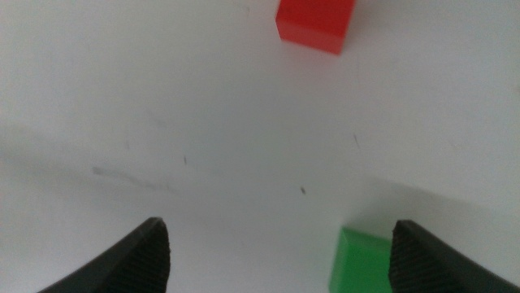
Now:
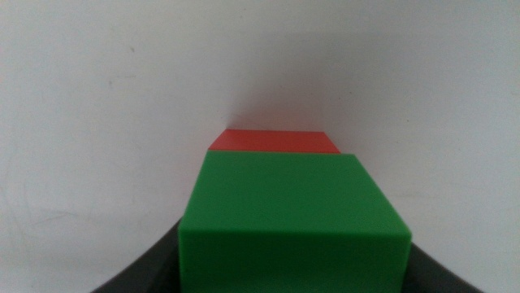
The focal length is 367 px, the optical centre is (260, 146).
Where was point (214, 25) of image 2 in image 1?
[131, 61]
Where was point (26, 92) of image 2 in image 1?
[30, 70]
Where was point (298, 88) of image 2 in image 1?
[166, 103]
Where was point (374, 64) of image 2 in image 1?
[206, 101]
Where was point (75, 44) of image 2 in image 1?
[62, 53]
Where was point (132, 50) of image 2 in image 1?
[88, 62]
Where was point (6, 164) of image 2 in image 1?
[6, 105]
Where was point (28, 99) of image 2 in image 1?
[30, 74]
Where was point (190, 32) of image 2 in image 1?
[119, 61]
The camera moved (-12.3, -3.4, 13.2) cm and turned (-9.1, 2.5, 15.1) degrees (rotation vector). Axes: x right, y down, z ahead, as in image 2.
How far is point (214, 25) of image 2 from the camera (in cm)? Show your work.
Same point in image 1: (131, 61)
Lens distortion: small
With the camera's turn undone = (131, 61) rotated by (9.1, -2.5, -15.1) degrees = (80, 37)
Shift in x = 80 - 214 = -134 px
Pixels from centre = 80 - 260 = -180 px
Depth = (focal length × move right - pixels from centre × move ahead) / shift = (367 × (-12.3) - (-180) × 13.2) / (-134) = (-4514.1 - (-2376)) / (-134) = -2138.1 / (-134) = 16.0 cm
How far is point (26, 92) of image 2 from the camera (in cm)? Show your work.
Same point in image 1: (30, 70)
Lens distortion: small
With the camera's turn undone = (30, 70) rotated by (9.1, -2.5, -15.1) degrees = (-22, 74)
Shift in x = -22 - 26 = -48 px
Pixels from centre = -22 - 260 = -282 px
Depth = (focal length × move right - pixels from centre × move ahead) / shift = (367 × (-12.3) - (-282) × 13.2) / (-48) = (-4514.1 - (-3722.4)) / (-48) = -791.7 / (-48) = 16.5 cm
